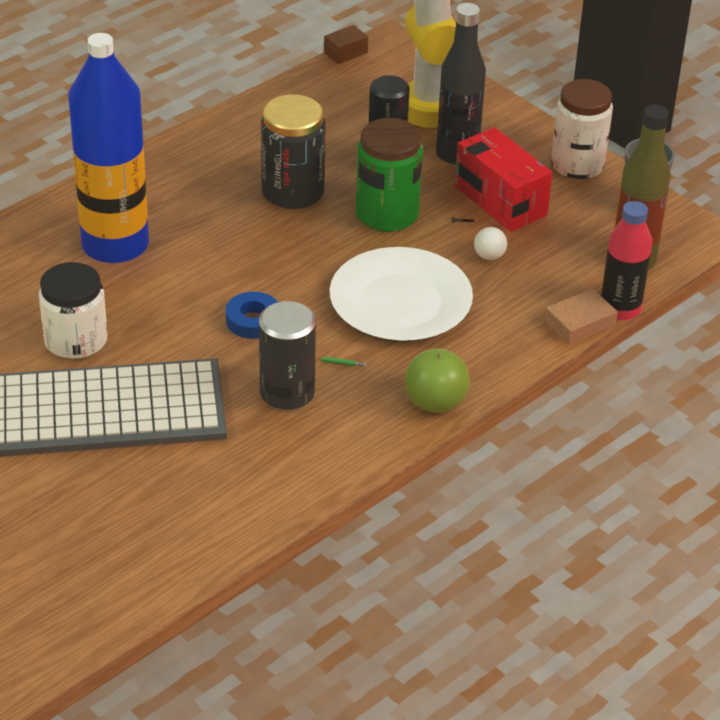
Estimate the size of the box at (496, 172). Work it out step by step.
Actual size ~ 15.3 cm
Edge pixels: (458, 142), (547, 214)
Apparent size = sqrt((547 - 458)**2 + (214 - 142)**2) = 114 px
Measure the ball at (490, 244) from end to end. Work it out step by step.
Actual size ~ 4.2 cm
Edge pixels: (490, 227), (490, 259)
Apparent size = 259 - 227 = 32 px
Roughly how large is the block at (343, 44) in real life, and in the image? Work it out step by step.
Actual size ~ 6.9 cm
Edge pixels: (324, 52), (368, 36)
Apparent size = sqrt((368 - 324)**2 + (52 - 36)**2) = 47 px
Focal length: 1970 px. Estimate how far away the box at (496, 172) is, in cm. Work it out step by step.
Depth = focal length * actual size / apparent size = 1970 * 15.3 / 114 = 264.4 cm
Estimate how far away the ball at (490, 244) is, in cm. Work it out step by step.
Depth = focal length * actual size / apparent size = 1970 * 4.2 / 32 = 258.6 cm
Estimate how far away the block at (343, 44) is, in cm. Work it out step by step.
Depth = focal length * actual size / apparent size = 1970 * 6.9 / 47 = 289.2 cm
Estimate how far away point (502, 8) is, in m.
4.495
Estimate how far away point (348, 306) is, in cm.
246.6
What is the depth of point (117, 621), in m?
2.096
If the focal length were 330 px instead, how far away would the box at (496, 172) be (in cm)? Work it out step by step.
Depth = focal length * actual size / apparent size = 330 * 15.3 / 114 = 44.3 cm
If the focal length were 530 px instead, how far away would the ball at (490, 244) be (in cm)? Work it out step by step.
Depth = focal length * actual size / apparent size = 530 * 4.2 / 32 = 69.6 cm
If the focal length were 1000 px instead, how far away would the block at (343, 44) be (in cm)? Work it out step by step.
Depth = focal length * actual size / apparent size = 1000 * 6.9 / 47 = 146.8 cm
